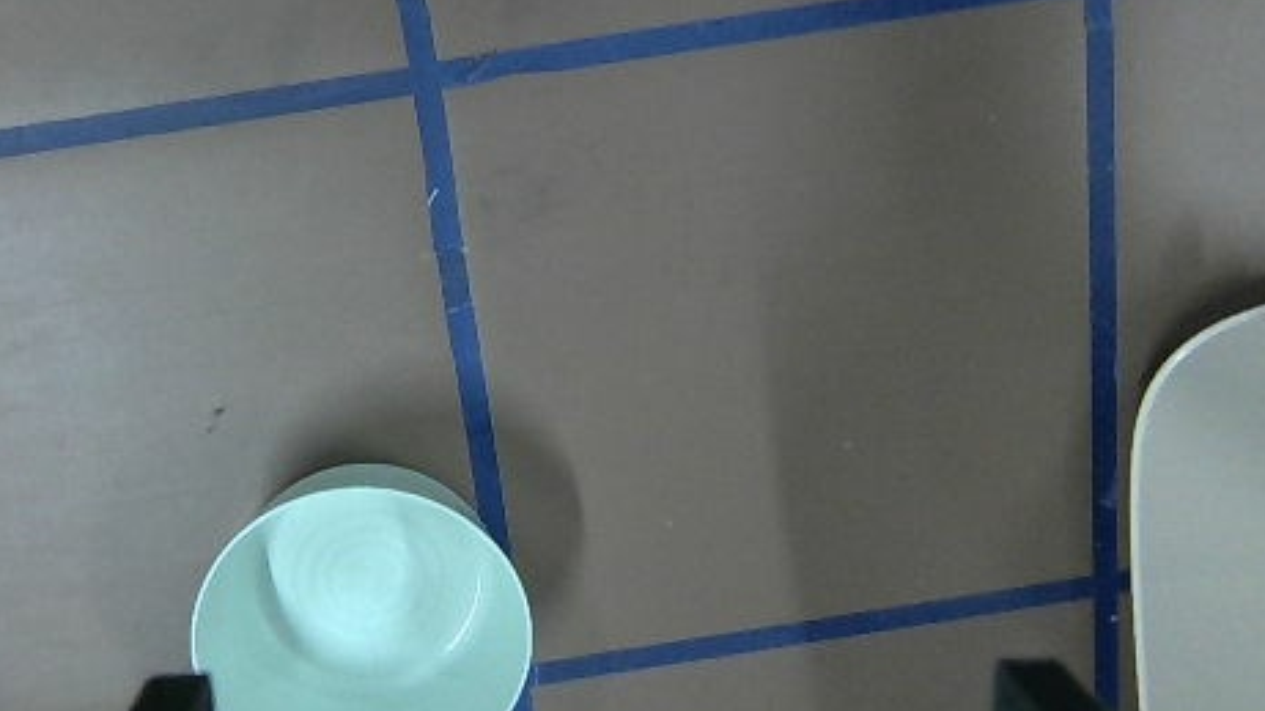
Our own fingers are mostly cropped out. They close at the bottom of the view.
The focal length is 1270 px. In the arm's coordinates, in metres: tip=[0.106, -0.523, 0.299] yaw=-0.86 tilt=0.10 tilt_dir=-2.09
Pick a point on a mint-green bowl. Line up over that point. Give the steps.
Mint-green bowl: pixel (360, 619)
Spot straight below the gripper: (509, 240)
Offset right in the image ≈ -0.060 m
Offset up in the image ≈ -0.149 m
Image right, in the arm's axes = (cos(yaw), sin(yaw)) = (cos(-0.86), sin(-0.86)) = (0.652, -0.758)
Image up, in the arm's axes = (-sin(yaw), cos(yaw)) = (0.758, 0.652)
Move = offset right × image right + offset up × image up = -0.060 × (0.652, -0.758) + (-0.149) × (0.758, 0.652) = (-0.152, -0.052) m
New position = tip + move = (0.106, -0.523) + (-0.152, -0.052) = (-0.046, -0.575) m
Length of the move = √((-0.152)² + (-0.052)²) = 0.161 m
Lined up before the move (within 0.02 m)? 0.161 ≥ 0.02, so no
